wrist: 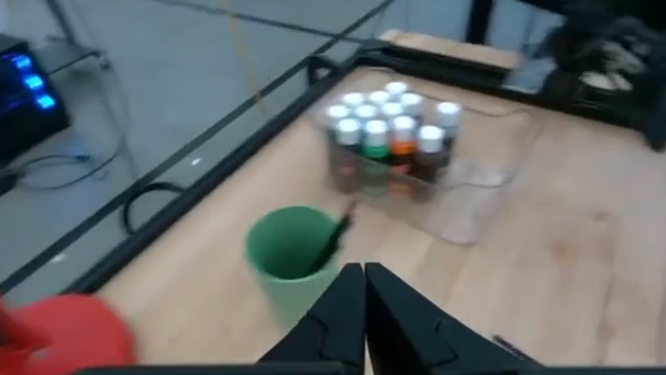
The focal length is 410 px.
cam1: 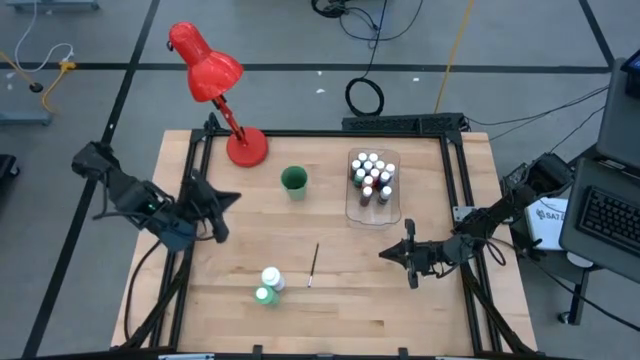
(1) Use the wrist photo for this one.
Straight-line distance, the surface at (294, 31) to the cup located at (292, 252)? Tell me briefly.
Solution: Straight line: 2.86 metres.
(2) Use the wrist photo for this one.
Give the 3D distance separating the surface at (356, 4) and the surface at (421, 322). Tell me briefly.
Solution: 3.55 metres
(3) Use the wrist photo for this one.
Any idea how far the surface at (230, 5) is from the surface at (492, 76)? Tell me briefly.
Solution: Just about 3.15 metres.
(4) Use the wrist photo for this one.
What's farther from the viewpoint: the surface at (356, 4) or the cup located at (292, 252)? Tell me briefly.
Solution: Looks like the surface at (356, 4).
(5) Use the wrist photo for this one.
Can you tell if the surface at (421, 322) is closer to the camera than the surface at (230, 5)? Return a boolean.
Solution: True
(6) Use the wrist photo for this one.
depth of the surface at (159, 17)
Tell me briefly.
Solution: The camera is 3.30 metres from the surface at (159, 17).
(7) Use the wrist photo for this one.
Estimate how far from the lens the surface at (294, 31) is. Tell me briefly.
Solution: 2.99 metres from the camera.
